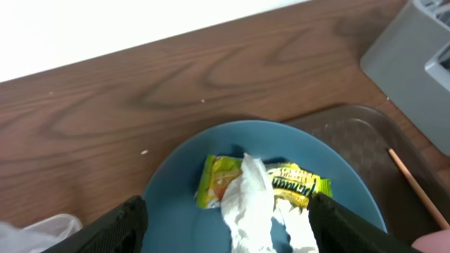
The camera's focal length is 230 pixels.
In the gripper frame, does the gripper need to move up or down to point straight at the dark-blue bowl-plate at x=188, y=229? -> down
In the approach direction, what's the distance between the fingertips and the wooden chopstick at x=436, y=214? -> 0.095 meters
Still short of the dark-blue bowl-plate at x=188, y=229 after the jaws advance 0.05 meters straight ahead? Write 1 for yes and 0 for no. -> 1
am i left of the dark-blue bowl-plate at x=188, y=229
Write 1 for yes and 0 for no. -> 0
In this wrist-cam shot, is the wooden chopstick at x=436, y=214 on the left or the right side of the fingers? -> right
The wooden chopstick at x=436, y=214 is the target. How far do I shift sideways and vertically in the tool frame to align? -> right: 0.212 meters; down: 0.107 meters
